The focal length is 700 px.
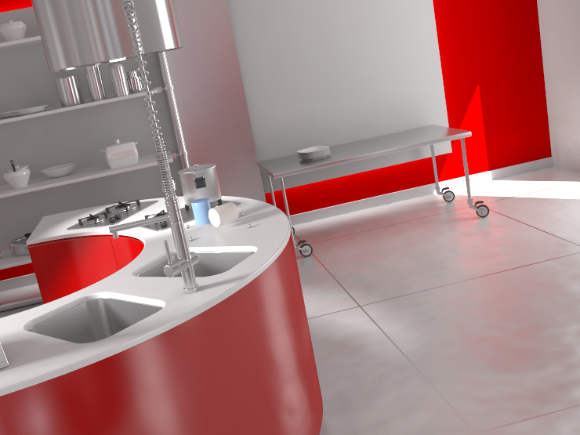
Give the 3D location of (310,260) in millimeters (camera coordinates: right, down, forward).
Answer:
(153, 320, 5176)

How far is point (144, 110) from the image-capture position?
5.52 meters

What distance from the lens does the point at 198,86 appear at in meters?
5.50

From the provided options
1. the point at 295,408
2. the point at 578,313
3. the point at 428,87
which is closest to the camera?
the point at 295,408

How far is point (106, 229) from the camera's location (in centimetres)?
332

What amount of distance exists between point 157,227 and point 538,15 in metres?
4.67

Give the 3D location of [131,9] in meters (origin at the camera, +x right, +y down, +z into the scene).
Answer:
(-0.47, -0.62, 2.06)

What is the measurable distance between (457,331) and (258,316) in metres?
1.65

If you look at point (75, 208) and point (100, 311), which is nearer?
point (100, 311)

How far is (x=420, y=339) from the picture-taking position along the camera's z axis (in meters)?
3.58

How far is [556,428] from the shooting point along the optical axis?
2664 mm

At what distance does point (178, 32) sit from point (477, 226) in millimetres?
2946

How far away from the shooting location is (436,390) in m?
3.07

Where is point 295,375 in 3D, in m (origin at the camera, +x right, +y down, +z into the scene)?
(0.02, 0.57, 2.51)

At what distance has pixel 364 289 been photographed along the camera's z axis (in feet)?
14.5

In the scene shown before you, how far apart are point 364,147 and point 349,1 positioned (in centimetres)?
123

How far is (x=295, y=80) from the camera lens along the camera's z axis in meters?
5.71

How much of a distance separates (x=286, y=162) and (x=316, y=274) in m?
1.05

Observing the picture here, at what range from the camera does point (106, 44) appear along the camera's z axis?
2.99 m

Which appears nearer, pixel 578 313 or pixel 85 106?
pixel 578 313

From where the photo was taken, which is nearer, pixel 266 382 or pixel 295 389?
pixel 266 382

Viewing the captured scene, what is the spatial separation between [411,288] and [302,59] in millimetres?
2309

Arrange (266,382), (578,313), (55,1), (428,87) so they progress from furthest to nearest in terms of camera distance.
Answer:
1. (428,87)
2. (578,313)
3. (55,1)
4. (266,382)
